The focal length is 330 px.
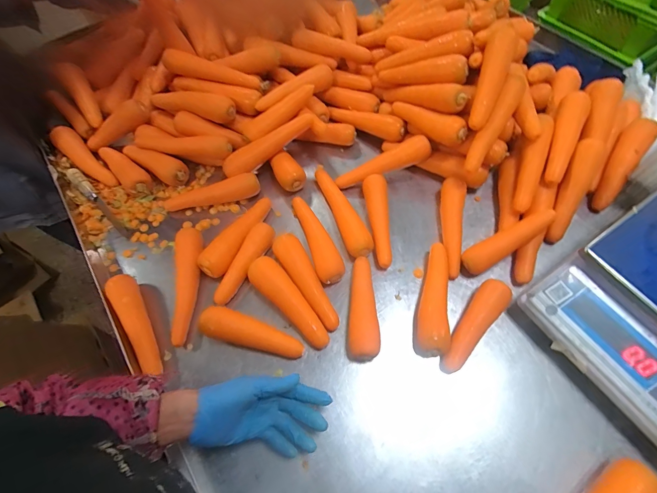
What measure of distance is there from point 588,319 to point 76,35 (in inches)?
49.30

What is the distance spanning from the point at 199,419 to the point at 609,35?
5.457 feet

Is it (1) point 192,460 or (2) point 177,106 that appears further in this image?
(2) point 177,106

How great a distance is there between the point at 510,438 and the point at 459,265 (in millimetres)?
254

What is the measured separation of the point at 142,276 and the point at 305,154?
0.391m

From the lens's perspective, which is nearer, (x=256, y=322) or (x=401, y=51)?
(x=256, y=322)

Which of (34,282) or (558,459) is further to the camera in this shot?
(34,282)

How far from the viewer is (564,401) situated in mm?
479

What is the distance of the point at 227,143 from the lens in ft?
2.160

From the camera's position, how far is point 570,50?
2.520 ft

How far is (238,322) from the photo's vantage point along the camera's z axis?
0.513 m

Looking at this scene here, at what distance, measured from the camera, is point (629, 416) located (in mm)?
433

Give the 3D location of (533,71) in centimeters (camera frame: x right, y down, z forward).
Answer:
(39.9, -34.2, 64.1)

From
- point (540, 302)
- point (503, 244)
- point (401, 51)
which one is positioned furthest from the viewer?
point (401, 51)

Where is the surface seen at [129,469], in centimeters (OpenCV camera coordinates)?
(-15.8, 17.6, 27.0)

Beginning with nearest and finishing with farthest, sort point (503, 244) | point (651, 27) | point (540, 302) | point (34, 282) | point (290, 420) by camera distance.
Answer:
point (290, 420) → point (540, 302) → point (503, 244) → point (651, 27) → point (34, 282)

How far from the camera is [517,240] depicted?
1.780ft

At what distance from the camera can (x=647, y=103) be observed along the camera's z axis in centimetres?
65.1

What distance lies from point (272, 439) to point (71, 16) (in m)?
1.046

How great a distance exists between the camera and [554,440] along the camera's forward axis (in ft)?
1.495

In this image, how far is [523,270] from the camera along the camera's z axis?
55.6cm

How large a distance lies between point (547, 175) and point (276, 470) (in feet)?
2.073

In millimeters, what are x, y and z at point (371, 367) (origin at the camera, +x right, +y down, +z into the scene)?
(65, 183, 512)
